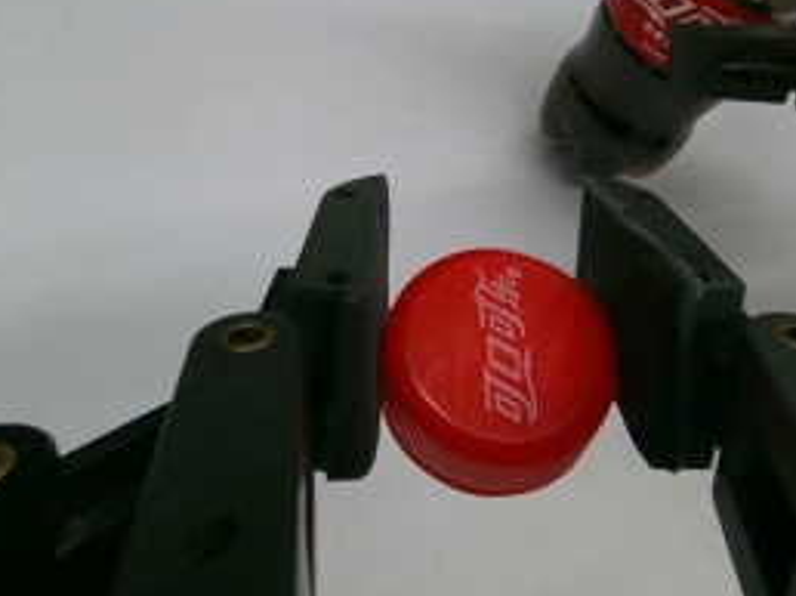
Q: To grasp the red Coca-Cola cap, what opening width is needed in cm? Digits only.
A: 3.1
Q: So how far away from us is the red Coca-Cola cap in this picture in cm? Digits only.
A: 8.6
